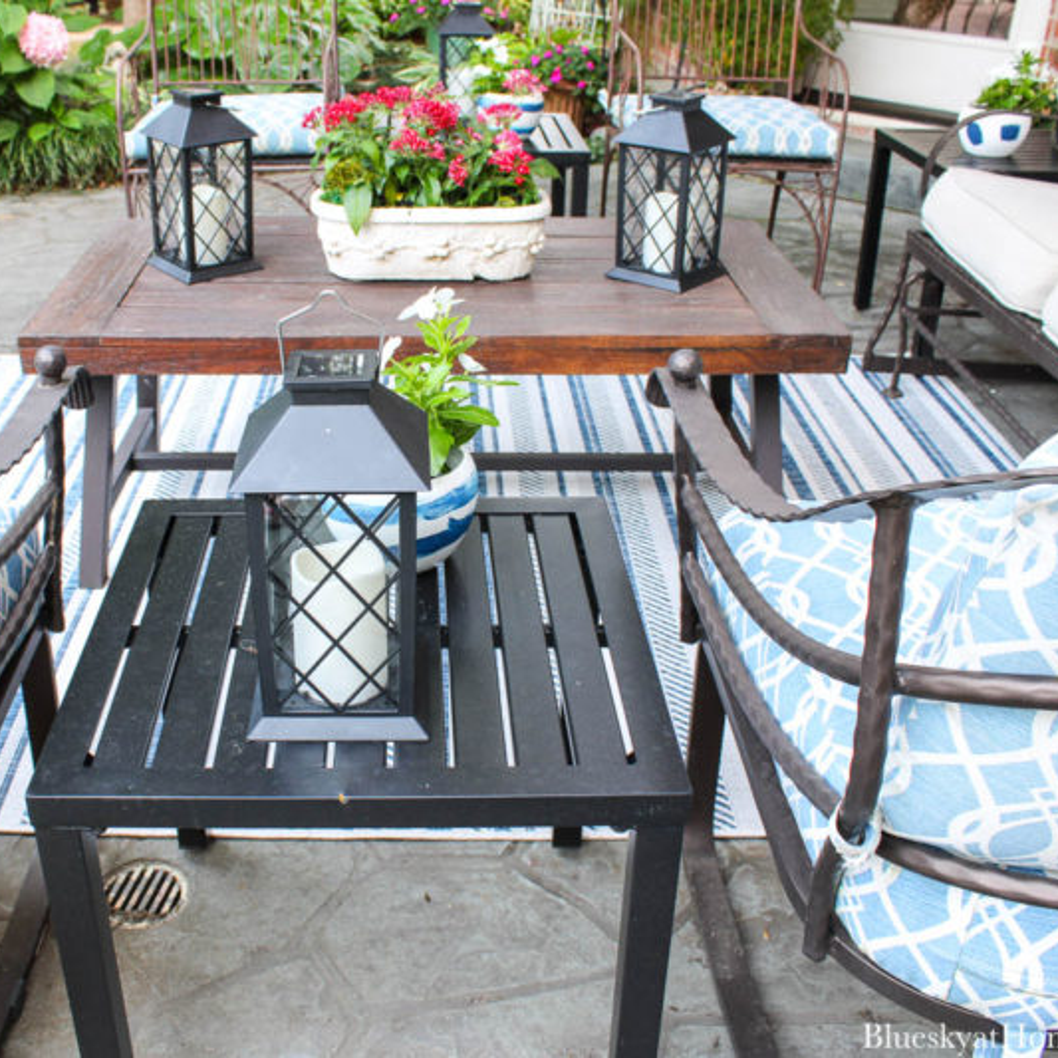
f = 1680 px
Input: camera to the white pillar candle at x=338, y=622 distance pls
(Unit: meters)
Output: 1.486 m
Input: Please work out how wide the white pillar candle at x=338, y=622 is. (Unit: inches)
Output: 3.3 in
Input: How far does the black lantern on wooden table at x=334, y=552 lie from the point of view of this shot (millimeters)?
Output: 1459 mm
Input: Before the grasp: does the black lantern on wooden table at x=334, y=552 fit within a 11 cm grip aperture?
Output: nope
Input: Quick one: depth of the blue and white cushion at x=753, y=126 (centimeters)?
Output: 348.0 cm
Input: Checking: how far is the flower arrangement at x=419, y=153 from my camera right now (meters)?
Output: 2.302 m
